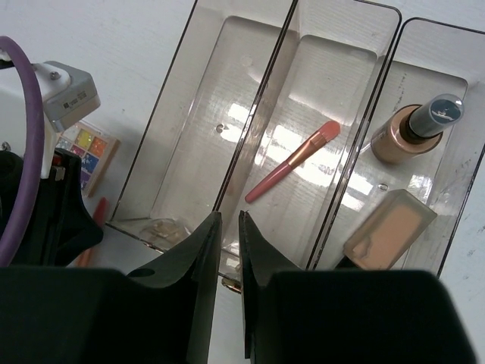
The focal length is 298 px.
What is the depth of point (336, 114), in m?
0.272
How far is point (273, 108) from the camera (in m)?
0.281
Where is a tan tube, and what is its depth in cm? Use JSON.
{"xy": [388, 229], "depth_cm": 22.9}
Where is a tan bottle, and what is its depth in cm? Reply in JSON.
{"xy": [413, 130], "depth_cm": 19.5}
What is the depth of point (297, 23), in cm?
25.3
